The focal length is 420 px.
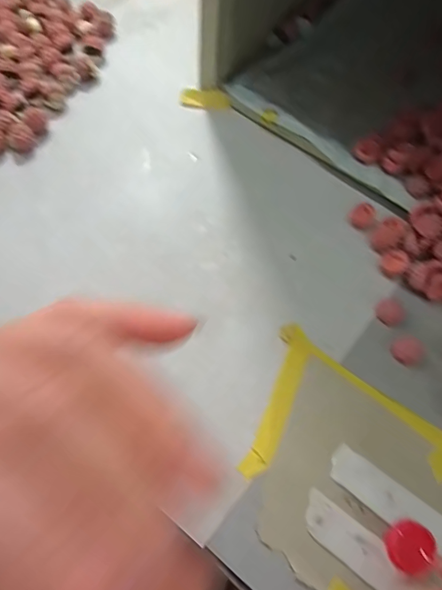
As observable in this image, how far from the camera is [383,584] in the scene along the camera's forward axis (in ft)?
0.757

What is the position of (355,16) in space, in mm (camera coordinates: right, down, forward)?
(131, -271, 445)

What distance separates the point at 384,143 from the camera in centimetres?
35.7

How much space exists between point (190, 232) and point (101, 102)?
169 mm

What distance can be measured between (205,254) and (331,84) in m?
0.211

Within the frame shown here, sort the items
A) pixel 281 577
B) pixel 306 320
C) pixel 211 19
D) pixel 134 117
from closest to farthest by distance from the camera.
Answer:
pixel 281 577 → pixel 306 320 → pixel 211 19 → pixel 134 117

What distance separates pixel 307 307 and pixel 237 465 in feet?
0.416

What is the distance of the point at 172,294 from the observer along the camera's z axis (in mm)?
308

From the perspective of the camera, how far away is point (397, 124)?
1.220 ft

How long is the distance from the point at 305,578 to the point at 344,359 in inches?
5.53

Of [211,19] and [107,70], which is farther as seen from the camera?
[107,70]

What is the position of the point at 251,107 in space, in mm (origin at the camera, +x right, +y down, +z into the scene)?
(26, -164, 388)

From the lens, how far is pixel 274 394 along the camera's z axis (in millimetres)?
283

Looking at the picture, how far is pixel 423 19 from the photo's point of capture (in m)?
0.457

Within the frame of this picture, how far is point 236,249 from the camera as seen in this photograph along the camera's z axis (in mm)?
336

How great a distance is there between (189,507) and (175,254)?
18.2 centimetres

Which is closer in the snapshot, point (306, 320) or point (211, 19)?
point (306, 320)

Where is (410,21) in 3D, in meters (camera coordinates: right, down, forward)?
(0.188, -0.270, 0.454)

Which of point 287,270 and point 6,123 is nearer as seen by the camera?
point 287,270

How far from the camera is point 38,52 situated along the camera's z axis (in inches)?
15.80

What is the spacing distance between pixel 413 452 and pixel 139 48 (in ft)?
1.447

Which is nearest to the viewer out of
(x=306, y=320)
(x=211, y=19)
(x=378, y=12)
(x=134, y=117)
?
(x=306, y=320)

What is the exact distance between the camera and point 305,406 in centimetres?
27.9
